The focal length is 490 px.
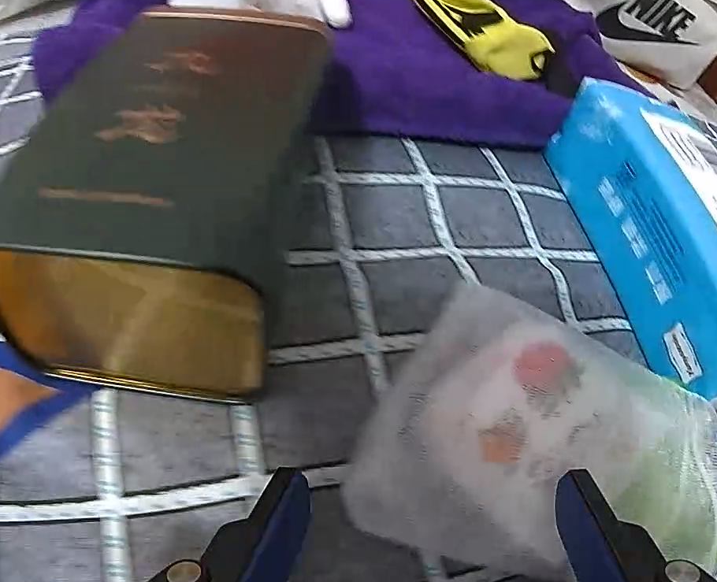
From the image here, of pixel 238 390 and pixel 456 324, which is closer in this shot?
pixel 238 390

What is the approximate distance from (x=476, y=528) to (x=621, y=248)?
14.0 centimetres

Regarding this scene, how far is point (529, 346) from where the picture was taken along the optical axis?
0.144m

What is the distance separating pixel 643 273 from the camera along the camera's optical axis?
17.9cm

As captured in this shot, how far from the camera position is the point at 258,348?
109 millimetres

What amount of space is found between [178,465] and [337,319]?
0.225 feet

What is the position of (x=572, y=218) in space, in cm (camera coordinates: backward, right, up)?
(-22.2, 10.4, 3.8)

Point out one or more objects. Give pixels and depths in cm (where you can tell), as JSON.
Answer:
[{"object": "dark green tin", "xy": [150, 185], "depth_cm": 9.4}, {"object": "clear plastic pouch", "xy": [536, 428]}, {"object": "yellow pouch", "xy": [487, 27]}, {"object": "purple towel", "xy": [440, 68], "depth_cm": 20.3}, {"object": "blue tissue pack", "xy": [668, 232], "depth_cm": 16.3}]

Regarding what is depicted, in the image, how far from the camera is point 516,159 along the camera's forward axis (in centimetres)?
23.8

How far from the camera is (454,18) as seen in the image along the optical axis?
0.935 ft

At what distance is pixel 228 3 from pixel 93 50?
0.188 ft

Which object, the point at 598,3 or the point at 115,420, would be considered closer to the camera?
the point at 115,420

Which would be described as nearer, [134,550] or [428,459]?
[134,550]

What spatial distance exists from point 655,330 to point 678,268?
30 mm

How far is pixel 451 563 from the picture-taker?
0.388 feet

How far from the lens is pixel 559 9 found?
340 millimetres

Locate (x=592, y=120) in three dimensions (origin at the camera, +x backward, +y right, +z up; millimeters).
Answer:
(-201, 106, 84)

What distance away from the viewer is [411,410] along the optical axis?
0.462ft
